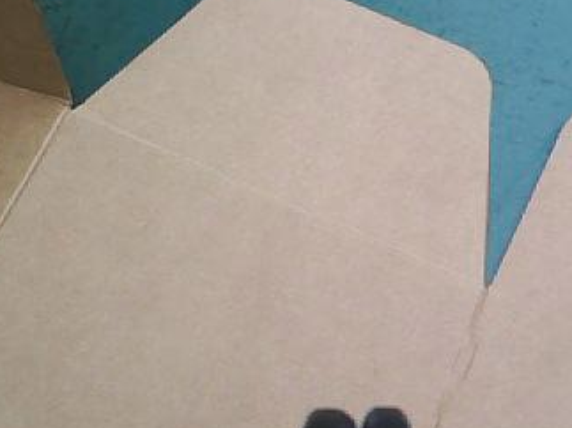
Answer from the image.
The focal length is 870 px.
**Question:** For this image, is point (250, 175) less than 60cm away from the camera? (yes/no)
**Answer:** yes

**Question:** In this picture, how far from the camera is point (544, 91)?
**Answer:** 37.0cm

**Question:** If I'm looking through this camera, how far away is point (512, 290)?
**Answer:** 33.8cm

**Question:** Estimate the distance that separates point (250, 175) and point (445, 241).
**Answer:** 8.3cm

**Question:** How far does the camera sit from point (482, 246)?
**Answer:** 34.5cm

